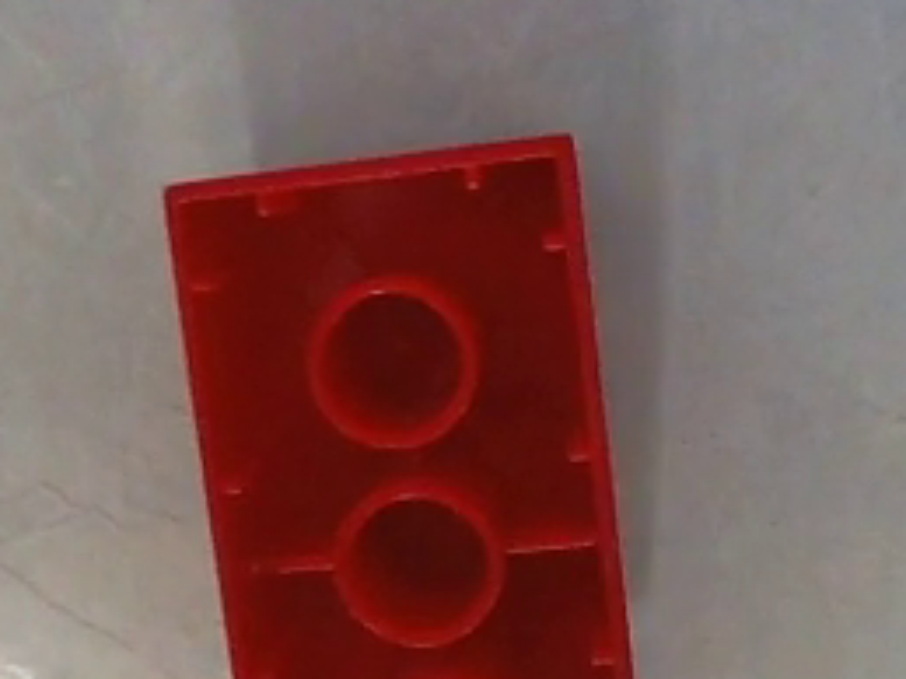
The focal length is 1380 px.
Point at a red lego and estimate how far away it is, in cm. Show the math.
Pixel: (425, 540)
Endpoints: (220, 582), (616, 535)
Size in the image = √((616 − 220)² + (582 − 535)²) = 399 px
Physical size ≈ 3.1 cm
Distance from the camera = focal length × physical size / size in the image = 1380 × 3.1 / 399 = 10.7 cm
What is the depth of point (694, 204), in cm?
12.3
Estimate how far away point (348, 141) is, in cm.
12.6
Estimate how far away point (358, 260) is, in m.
0.11
